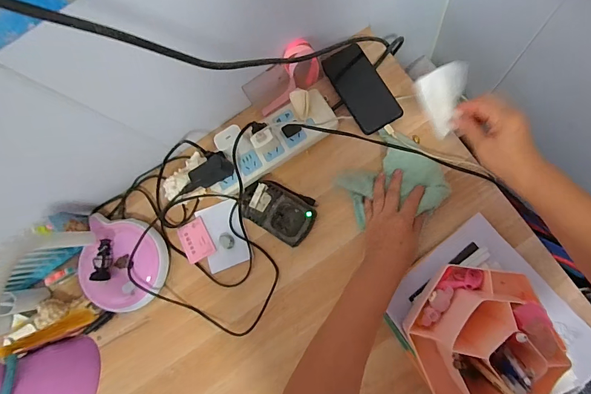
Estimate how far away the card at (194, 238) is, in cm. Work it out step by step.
Edge pixels: (186, 223), (204, 258)
Real size parallel to the image plane ~ 6.5 cm
Apparent size = sqrt((204 - 186)**2 + (258 - 223)**2) = 39 px
Focal length ~ 350 px
Depth = focal length * real size / apparent size = 350 * 6.5 / 39 = 58.3 cm
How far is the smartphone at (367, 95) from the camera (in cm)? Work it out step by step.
Edge pixels: (336, 51), (385, 125)
Real size parallel to the image plane ~ 14.7 cm
Apparent size = sqrt((385 - 336)**2 + (125 - 51)**2) = 89 px
Depth = focal length * real size / apparent size = 350 * 14.7 / 89 = 57.8 cm
